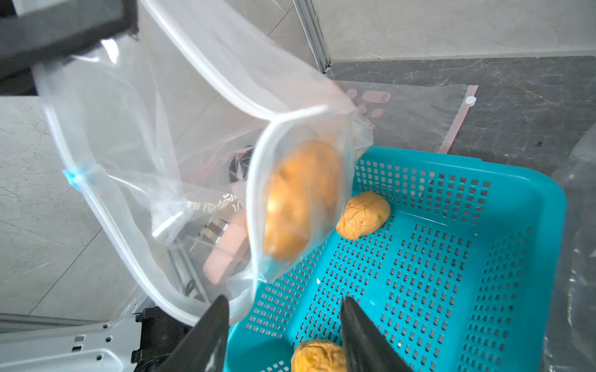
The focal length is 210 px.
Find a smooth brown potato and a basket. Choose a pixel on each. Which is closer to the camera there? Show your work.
Smooth brown potato: pixel (367, 212), depth ≈ 32.3 cm
Basket: pixel (448, 278), depth ≈ 27.7 cm
Depths: 27.7 < 32.3
Closer: basket
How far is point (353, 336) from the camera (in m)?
0.081
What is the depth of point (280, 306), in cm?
32.5
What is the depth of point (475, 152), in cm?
34.0
